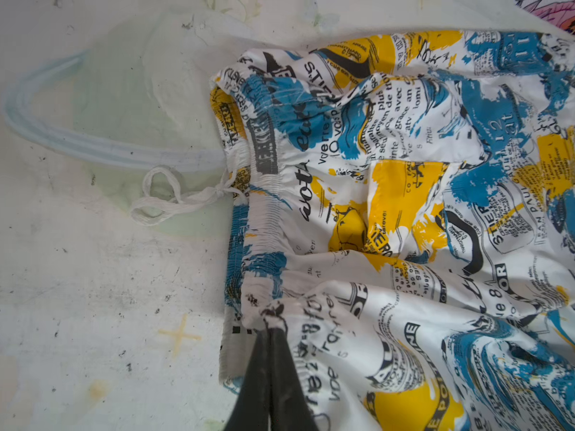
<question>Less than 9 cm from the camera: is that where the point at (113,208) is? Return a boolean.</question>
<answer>False</answer>
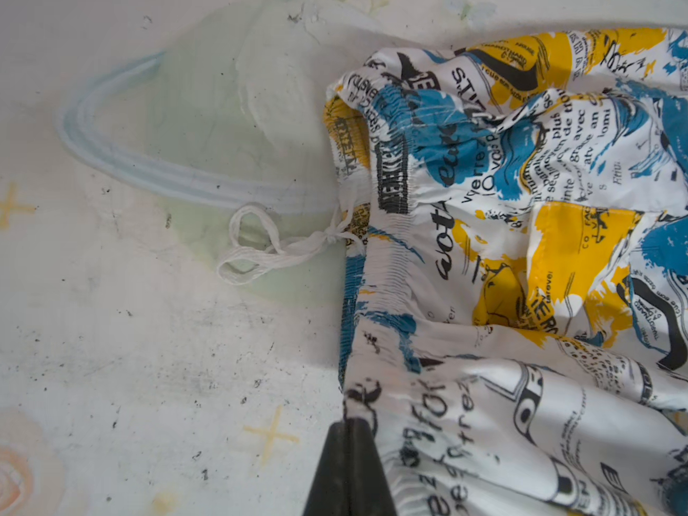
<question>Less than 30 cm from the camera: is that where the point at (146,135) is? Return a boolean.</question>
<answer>True</answer>
